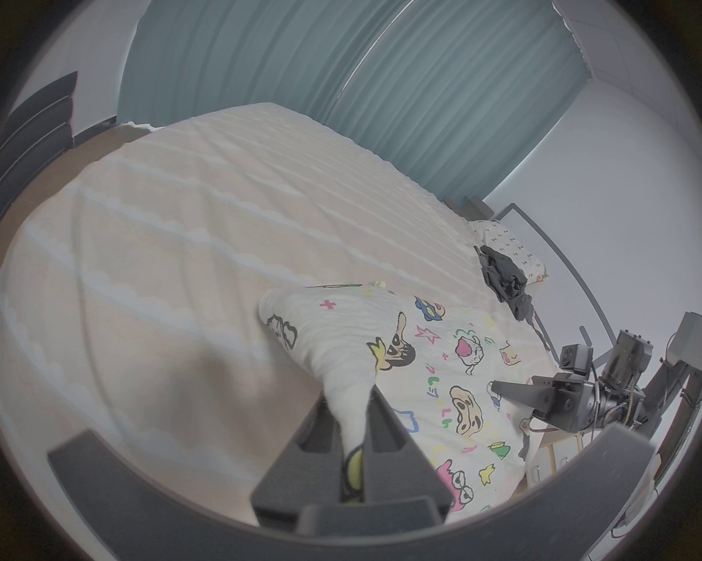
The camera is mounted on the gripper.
camera distance difference point <382, 218> vs point <245, 367>: 281 mm
point <424, 424> distance from point <290, 145>: 556 mm
point <245, 367> / point <461, 141> distance: 1879 mm
